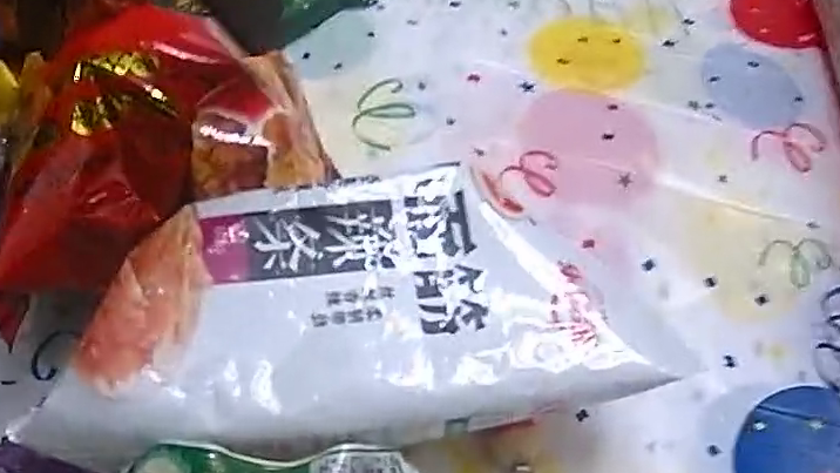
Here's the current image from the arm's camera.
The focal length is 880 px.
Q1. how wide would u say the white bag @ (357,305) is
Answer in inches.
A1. The white bag @ (357,305): about 2.1 inches.

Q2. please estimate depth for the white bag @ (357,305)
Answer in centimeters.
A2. Its depth is about 17.6 centimeters.

